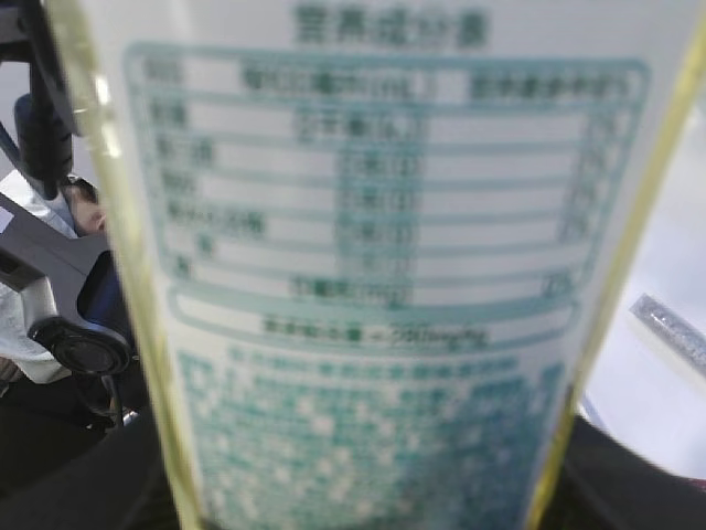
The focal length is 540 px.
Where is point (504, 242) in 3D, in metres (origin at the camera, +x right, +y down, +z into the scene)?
(0.011, 0.000, 0.041)

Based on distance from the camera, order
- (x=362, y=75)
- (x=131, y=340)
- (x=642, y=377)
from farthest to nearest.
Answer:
(x=131, y=340)
(x=642, y=377)
(x=362, y=75)

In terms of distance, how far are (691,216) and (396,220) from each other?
39.0cm

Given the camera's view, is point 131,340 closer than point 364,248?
No

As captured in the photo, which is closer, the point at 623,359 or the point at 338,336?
the point at 338,336

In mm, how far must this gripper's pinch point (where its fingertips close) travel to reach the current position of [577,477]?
60

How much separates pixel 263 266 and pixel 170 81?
0.015 meters

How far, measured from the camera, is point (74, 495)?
66 mm

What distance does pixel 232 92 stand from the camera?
1.39 inches

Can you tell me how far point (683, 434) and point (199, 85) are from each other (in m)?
0.331

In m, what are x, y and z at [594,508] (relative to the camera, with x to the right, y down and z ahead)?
(0.027, 0.030, 0.062)

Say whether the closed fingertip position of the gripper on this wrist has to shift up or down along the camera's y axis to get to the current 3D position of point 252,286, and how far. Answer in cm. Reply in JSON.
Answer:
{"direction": "up", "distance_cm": 2.2}

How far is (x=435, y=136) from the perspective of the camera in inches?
1.44

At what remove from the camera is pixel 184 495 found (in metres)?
0.067

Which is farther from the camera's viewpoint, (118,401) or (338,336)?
(118,401)

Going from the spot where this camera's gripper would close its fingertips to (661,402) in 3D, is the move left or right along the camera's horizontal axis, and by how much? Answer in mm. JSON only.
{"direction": "right", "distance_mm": 172}

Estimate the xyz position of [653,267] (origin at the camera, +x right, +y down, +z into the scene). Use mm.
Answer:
(195, 15, 357)

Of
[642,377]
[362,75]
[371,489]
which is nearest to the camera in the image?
[362,75]

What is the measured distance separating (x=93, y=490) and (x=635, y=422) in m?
0.314

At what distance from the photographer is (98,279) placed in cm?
46.9

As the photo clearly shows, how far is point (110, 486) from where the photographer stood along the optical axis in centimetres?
6.8

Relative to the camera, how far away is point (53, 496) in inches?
2.57

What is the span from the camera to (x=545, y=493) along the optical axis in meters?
0.068

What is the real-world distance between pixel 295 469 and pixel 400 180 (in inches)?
1.32

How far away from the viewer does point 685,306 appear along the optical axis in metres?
0.329

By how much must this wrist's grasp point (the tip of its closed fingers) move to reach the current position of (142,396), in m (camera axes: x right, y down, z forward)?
(-0.195, 0.116, 0.382)
